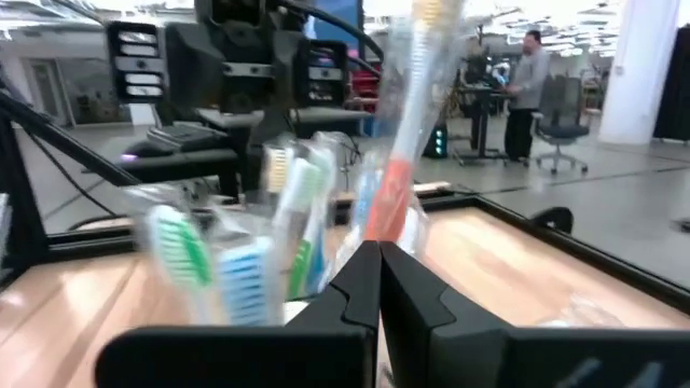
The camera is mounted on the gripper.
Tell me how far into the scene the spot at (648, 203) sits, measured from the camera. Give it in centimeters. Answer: 317.1
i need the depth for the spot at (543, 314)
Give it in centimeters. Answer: 36.2
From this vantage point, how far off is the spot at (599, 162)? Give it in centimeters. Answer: 459.9
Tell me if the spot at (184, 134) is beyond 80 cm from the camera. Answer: yes
